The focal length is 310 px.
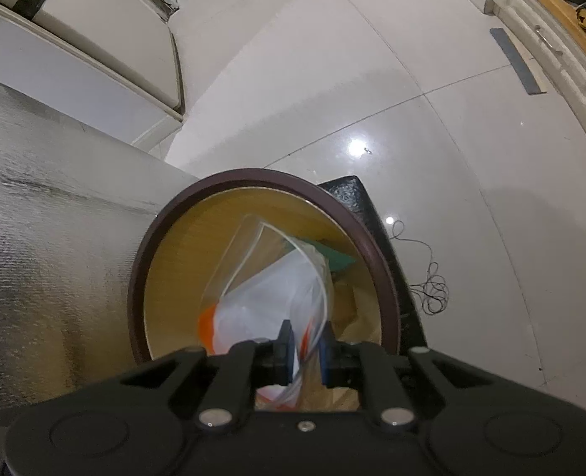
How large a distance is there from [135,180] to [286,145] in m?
0.453

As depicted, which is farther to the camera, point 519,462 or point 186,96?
point 186,96

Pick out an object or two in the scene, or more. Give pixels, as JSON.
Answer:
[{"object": "clear plastic bag", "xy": [269, 292]}]

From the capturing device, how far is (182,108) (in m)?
0.955

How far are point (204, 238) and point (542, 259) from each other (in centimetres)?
71.7

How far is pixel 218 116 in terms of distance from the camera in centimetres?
90.3

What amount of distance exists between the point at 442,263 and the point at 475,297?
0.373ft

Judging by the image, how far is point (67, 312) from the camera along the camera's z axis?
26.3cm

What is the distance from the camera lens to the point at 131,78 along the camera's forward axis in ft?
2.369

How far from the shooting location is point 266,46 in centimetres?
88.1

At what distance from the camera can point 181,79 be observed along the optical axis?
0.988 meters

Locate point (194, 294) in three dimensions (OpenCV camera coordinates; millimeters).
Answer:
(-111, 63, 334)

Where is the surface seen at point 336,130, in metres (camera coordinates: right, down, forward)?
(0.110, -0.280, 0.766)

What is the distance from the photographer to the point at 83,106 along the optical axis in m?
0.687

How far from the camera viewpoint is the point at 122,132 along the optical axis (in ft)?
2.914

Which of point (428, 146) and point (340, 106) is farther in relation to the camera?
point (340, 106)

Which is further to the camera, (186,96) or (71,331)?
(186,96)

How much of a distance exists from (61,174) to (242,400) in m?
0.403
